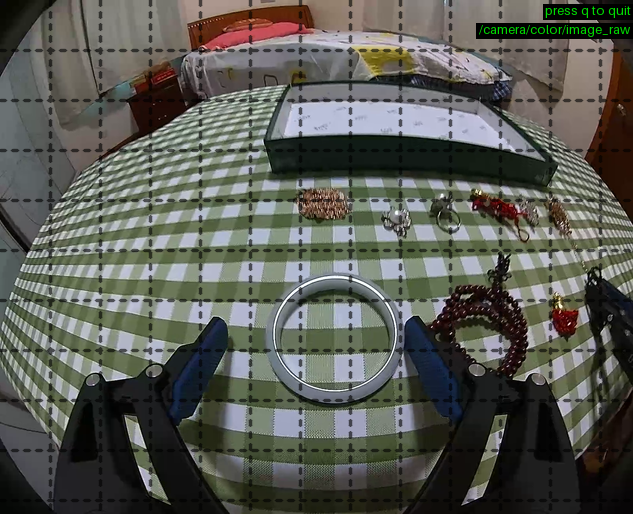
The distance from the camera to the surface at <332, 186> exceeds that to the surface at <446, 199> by 0.03 m.
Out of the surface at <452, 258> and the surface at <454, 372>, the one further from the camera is the surface at <452, 258>.
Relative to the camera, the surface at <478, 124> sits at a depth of 0.28 m.
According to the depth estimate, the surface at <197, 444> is 0.08 m from the camera.
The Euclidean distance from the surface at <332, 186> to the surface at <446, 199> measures 0.09 m.
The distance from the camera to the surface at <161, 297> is 0.14 m.
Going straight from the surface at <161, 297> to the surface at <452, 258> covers 0.20 m.
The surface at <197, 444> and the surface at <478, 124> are 0.48 m apart.
